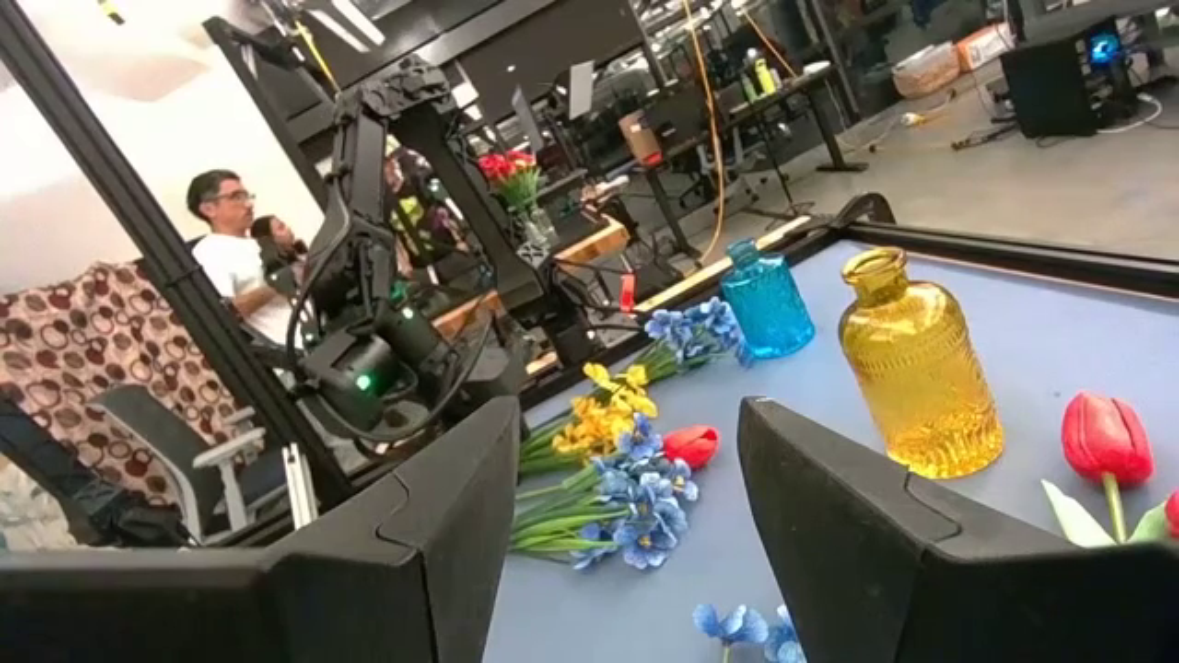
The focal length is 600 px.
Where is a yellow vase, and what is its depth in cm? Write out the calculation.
Pixel: (903, 325)
Edges: (875, 249), (952, 475)
Size in the image = √((952 - 875)² + (475 - 249)²) = 239 px
Real size ≈ 13.4 cm
Distance = focal length · real size / size in the image = 600 · 13.4 / 239 = 33.6 cm
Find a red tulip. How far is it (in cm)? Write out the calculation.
Pixel: (689, 442)
Edges: (664, 447), (717, 447)
Size in the image = 717 - 664 = 53 px
Real size ≈ 4.0 cm
Distance = focal length · real size / size in the image = 600 · 4.0 / 53 = 45.3 cm
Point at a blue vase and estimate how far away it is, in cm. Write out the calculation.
Pixel: (759, 288)
Edges: (737, 242), (789, 354)
Size in the image = √((789 - 737)² + (354 - 242)²) = 123 px
Real size ≈ 11.4 cm
Distance = focal length · real size / size in the image = 600 · 11.4 / 123 = 55.6 cm
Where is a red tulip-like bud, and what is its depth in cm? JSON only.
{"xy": [1102, 435], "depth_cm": 27.7}
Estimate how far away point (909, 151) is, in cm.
402.1
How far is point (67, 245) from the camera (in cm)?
329.4
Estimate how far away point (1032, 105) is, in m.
3.044
